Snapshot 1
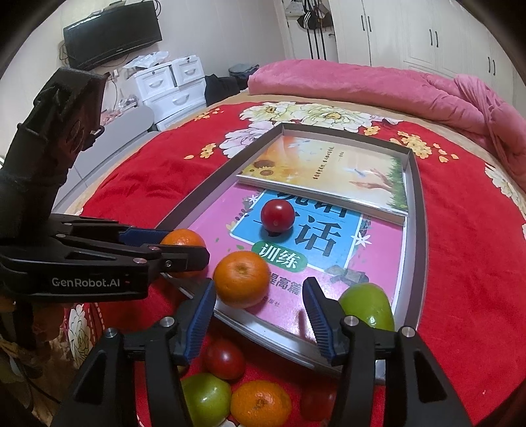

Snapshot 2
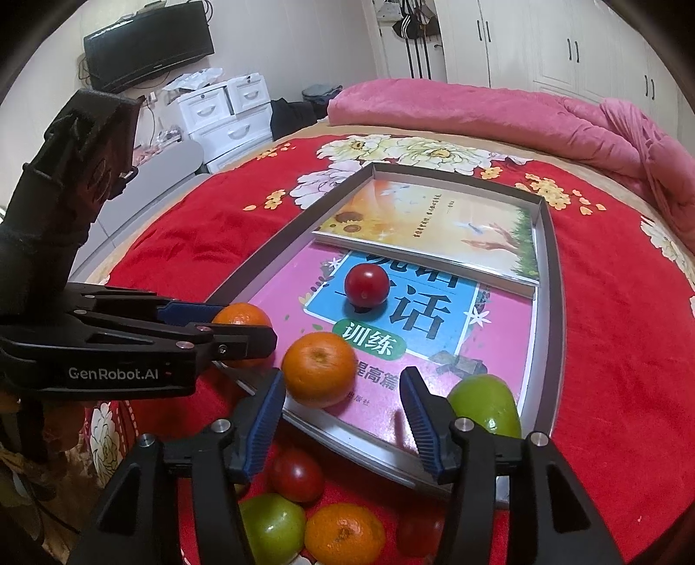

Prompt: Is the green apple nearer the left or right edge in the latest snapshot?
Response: right

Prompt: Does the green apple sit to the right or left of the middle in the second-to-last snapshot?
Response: right

